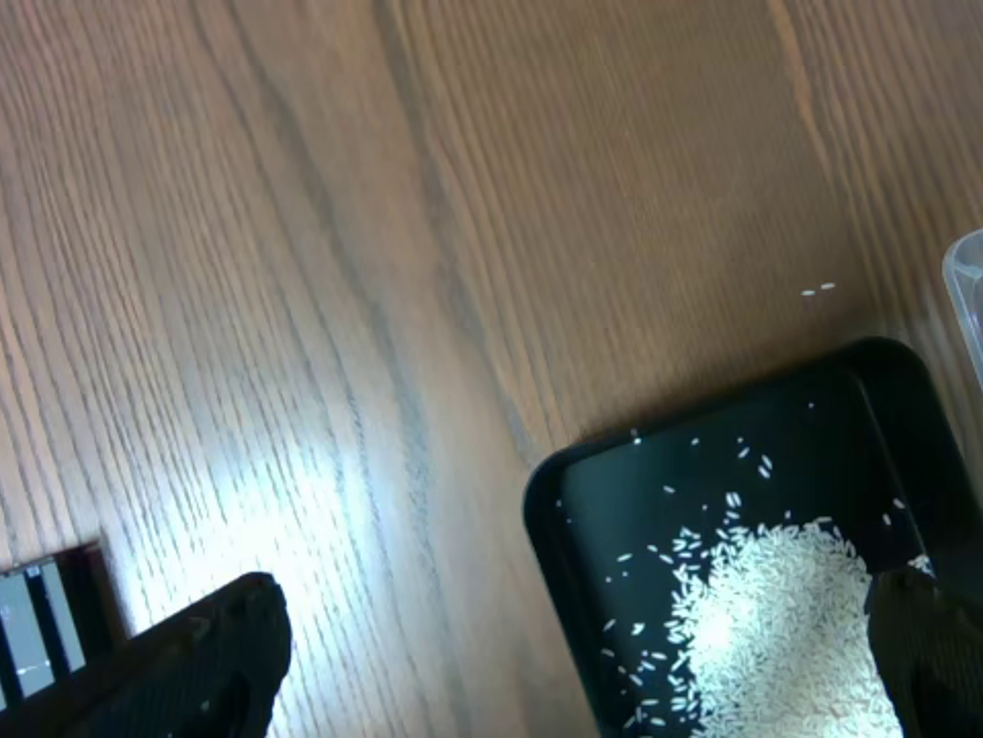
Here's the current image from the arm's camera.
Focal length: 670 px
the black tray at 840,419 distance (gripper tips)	261 millimeters
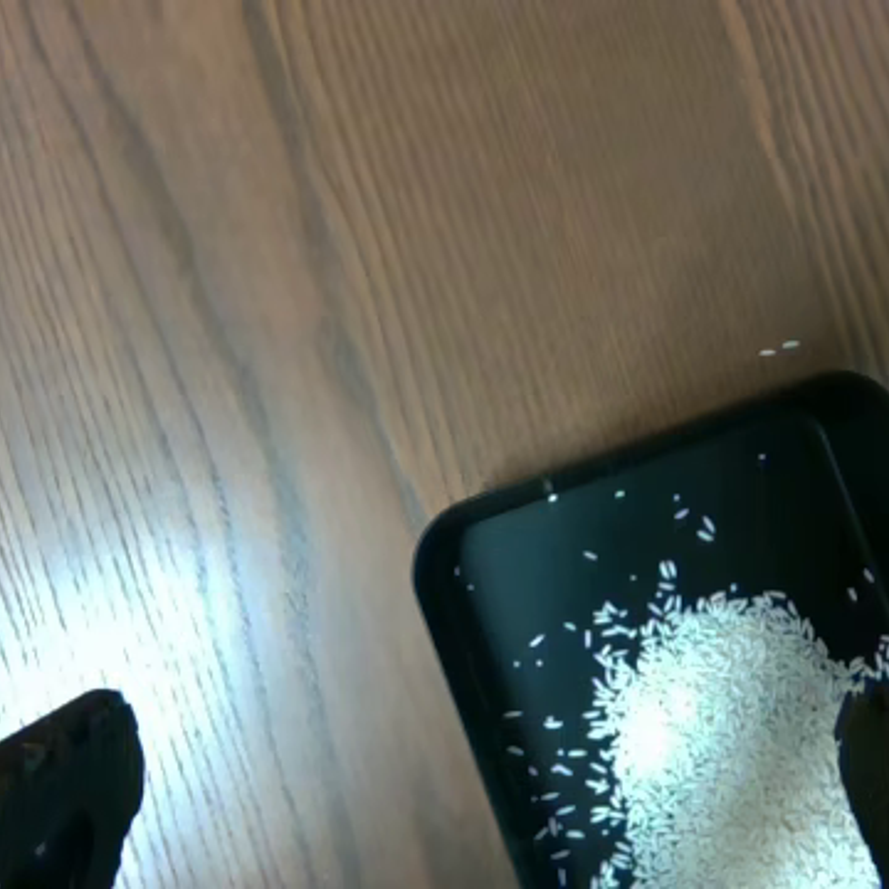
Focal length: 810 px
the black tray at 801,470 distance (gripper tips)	263 millimeters
